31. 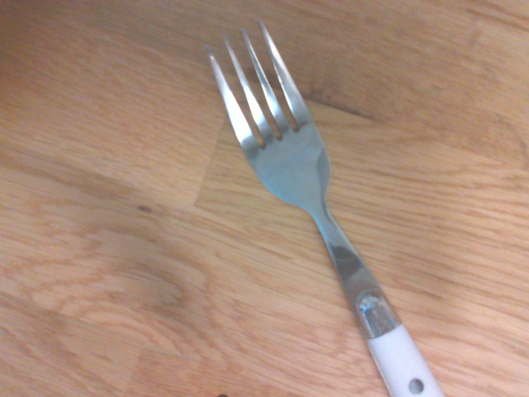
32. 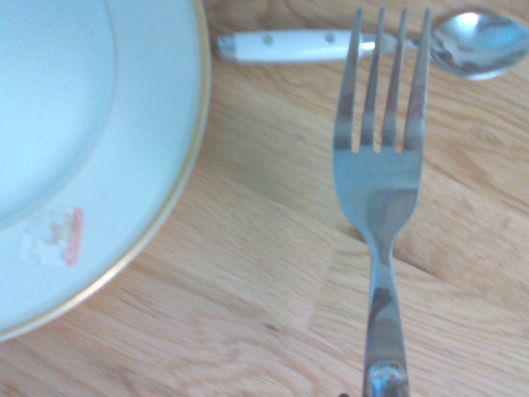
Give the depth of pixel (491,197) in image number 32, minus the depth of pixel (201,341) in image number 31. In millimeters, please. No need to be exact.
88
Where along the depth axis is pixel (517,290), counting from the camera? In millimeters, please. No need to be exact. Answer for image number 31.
175
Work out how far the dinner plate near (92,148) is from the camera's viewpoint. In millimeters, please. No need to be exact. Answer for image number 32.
239
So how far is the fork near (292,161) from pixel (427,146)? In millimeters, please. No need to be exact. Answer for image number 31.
48
